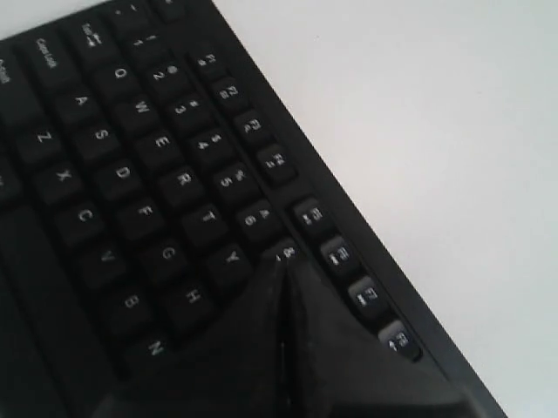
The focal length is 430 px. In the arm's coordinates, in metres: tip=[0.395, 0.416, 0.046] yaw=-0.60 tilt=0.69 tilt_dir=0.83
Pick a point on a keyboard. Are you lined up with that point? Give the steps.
Keyboard: at (159, 171)
Going straight down, the gripper lands at: (268, 317)
Offset right in the picture ~ -0.043 m
Offset up in the picture ~ 0.054 m
Picture right, in the arm's axes = (cos(yaw), sin(yaw)) = (cos(-0.60), sin(-0.60)) = (0.825, -0.565)
Picture up, in the arm's axes = (-sin(yaw), cos(yaw)) = (0.565, 0.825)
Move = offset right * picture right + offset up * picture up = -0.043 * (0.825, -0.565) + 0.054 * (0.565, 0.825) = (-0.005, 0.069) m
Goal = tip + move = (0.395, 0.416) + (-0.005, 0.069) = (0.390, 0.485) m
Distance to move = sqrt((-0.005)**2 + 0.069**2) = 0.069 m
Lined up (within 0.02 m)? 0.069 >= 0.02, so no
